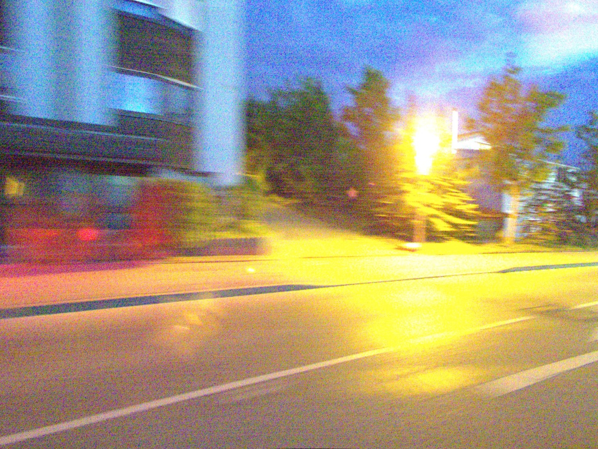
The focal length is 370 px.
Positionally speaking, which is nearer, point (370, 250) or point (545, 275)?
point (545, 275)

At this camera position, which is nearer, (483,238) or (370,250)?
(370,250)

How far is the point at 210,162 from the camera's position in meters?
12.2

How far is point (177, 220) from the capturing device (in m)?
8.97

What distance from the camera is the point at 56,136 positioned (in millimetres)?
9636

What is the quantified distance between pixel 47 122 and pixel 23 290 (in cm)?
531

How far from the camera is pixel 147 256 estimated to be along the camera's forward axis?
914 centimetres

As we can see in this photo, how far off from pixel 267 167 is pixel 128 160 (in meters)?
17.4

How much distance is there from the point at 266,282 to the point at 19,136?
7.01 m

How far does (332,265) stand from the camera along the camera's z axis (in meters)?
10.4

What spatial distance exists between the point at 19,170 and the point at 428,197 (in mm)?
14078

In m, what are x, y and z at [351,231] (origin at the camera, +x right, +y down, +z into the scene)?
(2.46, 0.32, 17.02)

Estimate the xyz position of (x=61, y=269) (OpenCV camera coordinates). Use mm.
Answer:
(-5090, 931, 8157)

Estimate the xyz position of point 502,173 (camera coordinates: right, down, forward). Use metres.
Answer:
(9.61, -2.30, 16.94)

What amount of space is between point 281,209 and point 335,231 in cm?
746

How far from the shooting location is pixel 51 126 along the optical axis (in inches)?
388

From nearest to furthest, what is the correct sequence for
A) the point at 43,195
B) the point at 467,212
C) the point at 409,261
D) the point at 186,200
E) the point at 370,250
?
the point at 186,200 < the point at 43,195 < the point at 409,261 < the point at 370,250 < the point at 467,212

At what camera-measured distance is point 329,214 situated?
20.4 metres

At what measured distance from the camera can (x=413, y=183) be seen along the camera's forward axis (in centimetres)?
1439

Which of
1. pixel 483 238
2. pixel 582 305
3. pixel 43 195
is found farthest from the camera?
pixel 483 238

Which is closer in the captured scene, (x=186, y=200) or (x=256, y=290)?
(x=256, y=290)

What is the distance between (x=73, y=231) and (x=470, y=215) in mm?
15856

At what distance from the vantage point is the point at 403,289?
8258mm
